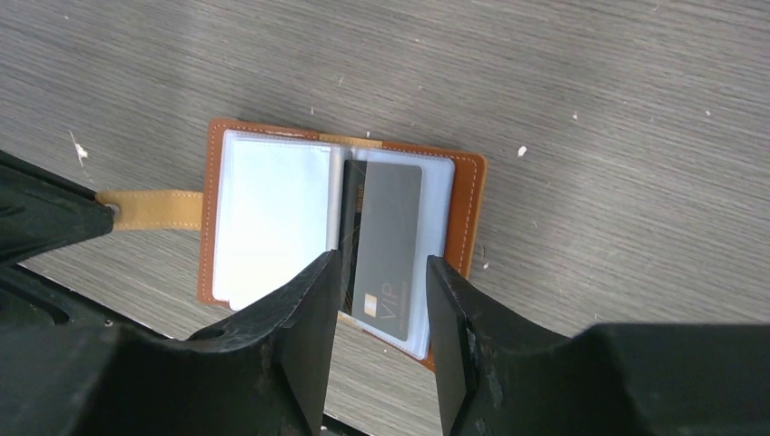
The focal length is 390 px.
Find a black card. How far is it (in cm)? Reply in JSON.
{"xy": [383, 253], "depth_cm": 18.3}
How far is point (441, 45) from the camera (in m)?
0.199
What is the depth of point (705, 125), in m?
0.179
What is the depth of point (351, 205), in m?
0.190
